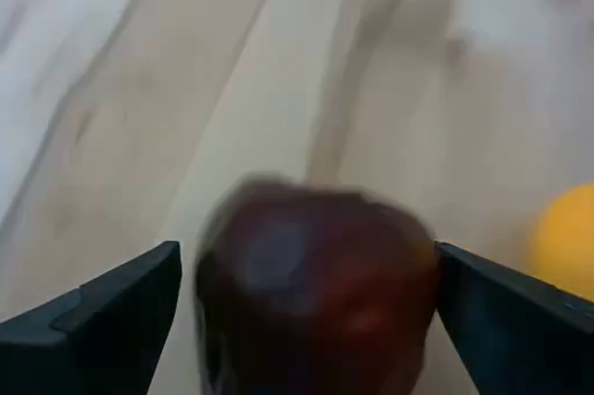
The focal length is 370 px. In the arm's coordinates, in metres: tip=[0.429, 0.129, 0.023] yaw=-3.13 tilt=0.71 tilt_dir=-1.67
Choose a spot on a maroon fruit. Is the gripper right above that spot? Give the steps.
Maroon fruit: at (317, 273)
Where the gripper would land: (306, 256)
Error right in the image ≈ -0.003 m
Error up in the image ≈ -0.009 m
Image right, in the arm's axes = (cos(yaw), sin(yaw)) = (cos(-3.13), sin(-3.13)) = (-1.000, -0.012)
Image up, in the arm's axes = (-sin(yaw), cos(yaw)) = (0.012, -1.000)
Move = error right · image right + error up · image up = -0.003 · (-1.000, -0.012) + (-0.009) · (0.012, -1.000) = (0.003, 0.009) m
New position = tip + move = (0.429, 0.129) + (0.003, 0.009) = (0.432, 0.138) m
Length of the move = √(0.003² + 0.009²) = 0.009 m
Lined up (within 0.02 m)? 0.009 < 0.02, so yes
